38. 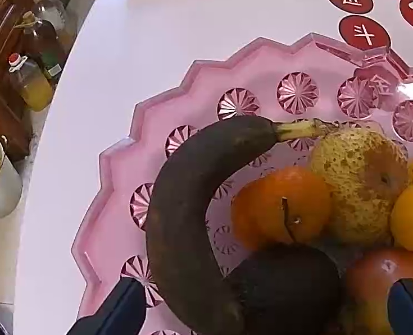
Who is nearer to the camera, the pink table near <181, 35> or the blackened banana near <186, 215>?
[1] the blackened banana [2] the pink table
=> [1] the blackened banana
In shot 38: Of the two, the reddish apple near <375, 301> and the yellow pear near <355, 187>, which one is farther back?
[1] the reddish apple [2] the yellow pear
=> [2] the yellow pear
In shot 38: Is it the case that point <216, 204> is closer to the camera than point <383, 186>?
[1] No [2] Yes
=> [1] No
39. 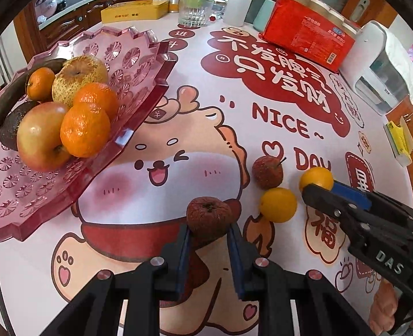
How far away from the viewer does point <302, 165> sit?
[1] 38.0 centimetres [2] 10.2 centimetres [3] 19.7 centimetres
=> [3] 19.7 centimetres
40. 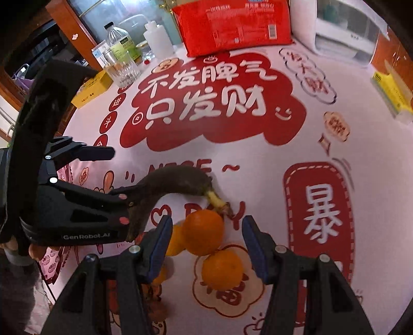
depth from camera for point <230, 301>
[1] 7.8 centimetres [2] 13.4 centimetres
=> [2] 13.4 centimetres
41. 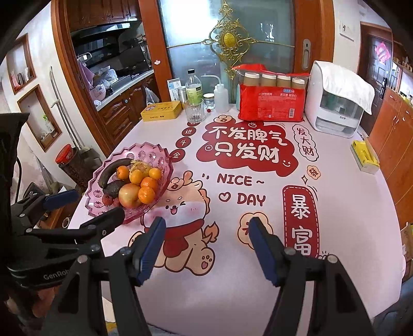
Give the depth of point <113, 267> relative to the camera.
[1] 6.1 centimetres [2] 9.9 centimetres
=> [1] 6.1 centimetres
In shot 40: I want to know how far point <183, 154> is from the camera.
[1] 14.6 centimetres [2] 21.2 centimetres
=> [2] 21.2 centimetres
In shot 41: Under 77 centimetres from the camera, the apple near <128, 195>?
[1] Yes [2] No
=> [1] Yes
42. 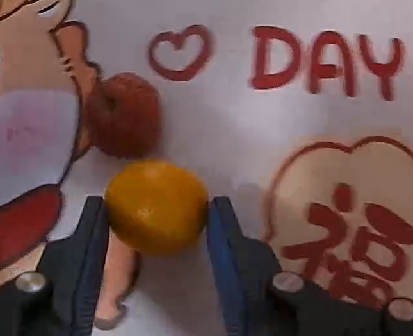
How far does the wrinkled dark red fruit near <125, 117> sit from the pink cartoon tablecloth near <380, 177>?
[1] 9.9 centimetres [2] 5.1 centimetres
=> [1] 9.9 centimetres
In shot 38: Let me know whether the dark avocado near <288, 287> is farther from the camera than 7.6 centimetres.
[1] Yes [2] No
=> [1] Yes
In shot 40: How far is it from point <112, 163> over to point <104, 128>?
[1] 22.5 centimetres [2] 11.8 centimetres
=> [2] 11.8 centimetres
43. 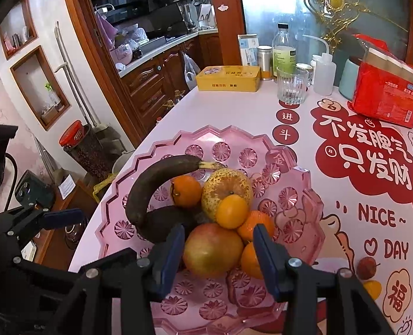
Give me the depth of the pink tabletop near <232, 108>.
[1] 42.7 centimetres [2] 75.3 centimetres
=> [1] 42.7 centimetres
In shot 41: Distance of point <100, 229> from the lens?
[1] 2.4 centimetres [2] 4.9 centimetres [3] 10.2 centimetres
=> [3] 10.2 centimetres
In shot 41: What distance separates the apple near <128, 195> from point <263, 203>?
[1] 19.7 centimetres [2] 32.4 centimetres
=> [2] 32.4 centimetres
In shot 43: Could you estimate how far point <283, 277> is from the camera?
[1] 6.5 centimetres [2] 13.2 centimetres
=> [1] 6.5 centimetres
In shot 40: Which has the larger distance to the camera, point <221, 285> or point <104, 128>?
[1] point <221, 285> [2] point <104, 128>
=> [2] point <104, 128>
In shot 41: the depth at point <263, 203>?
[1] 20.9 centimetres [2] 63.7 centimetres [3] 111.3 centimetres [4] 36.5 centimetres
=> [4] 36.5 centimetres
